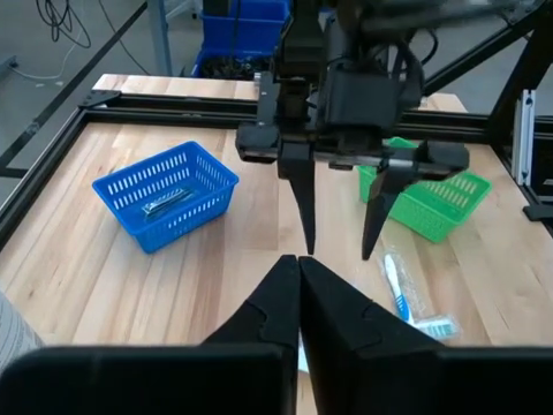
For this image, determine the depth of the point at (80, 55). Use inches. Its depth is about 106.5 inches.
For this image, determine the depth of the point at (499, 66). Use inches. Its depth is about 116.2 inches.
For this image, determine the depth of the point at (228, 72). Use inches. Its depth is about 90.8 inches.
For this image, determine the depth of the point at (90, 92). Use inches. Its depth is about 26.9 inches.
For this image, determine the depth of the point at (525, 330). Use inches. Its depth is about 16.5 inches.
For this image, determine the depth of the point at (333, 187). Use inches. Its depth is about 22.4 inches.
